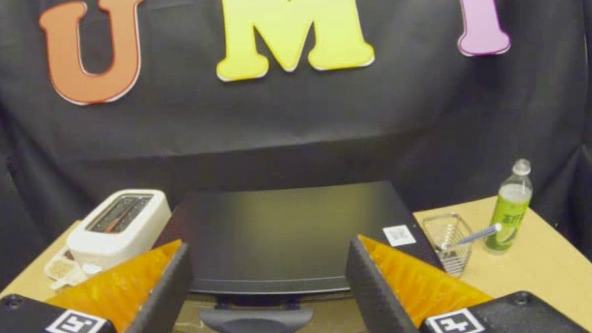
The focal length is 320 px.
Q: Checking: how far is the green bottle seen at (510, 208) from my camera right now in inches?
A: 17.2 inches
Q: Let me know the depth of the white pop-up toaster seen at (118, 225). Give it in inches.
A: 17.0 inches
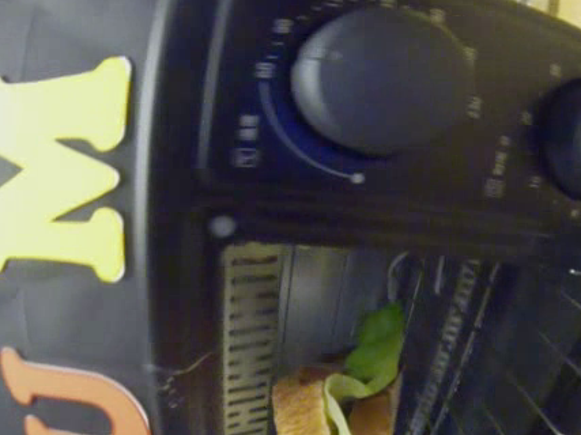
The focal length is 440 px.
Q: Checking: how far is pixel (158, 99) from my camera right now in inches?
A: 3.3 inches
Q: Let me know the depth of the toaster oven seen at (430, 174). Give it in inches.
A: 3.7 inches
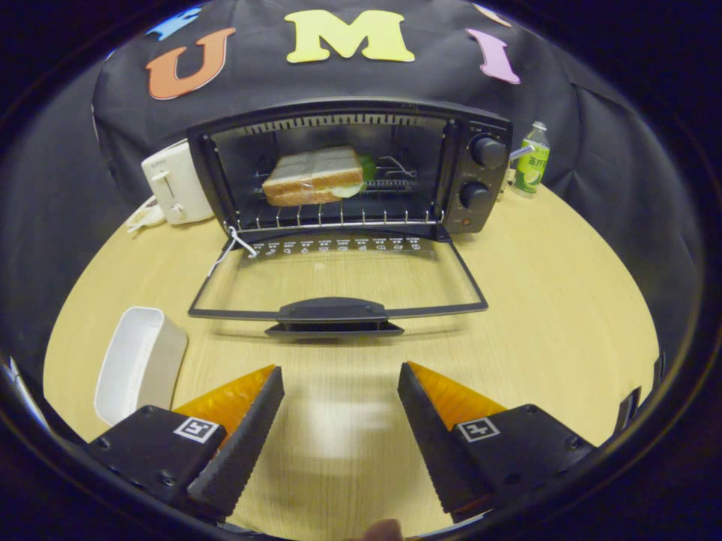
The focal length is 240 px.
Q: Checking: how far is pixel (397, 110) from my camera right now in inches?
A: 6.6 inches
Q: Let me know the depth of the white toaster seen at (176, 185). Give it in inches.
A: 10.4 inches
